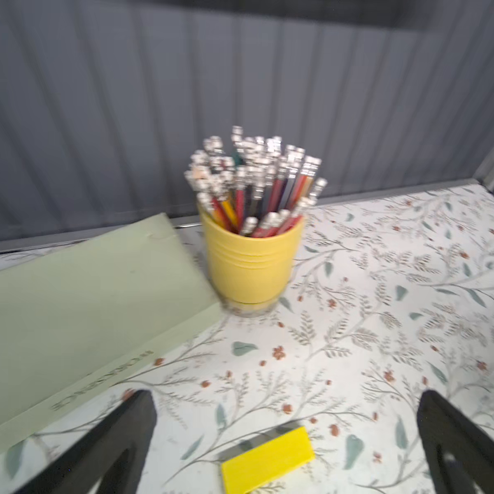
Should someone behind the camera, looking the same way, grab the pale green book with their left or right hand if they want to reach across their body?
right

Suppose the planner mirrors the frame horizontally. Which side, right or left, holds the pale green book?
right

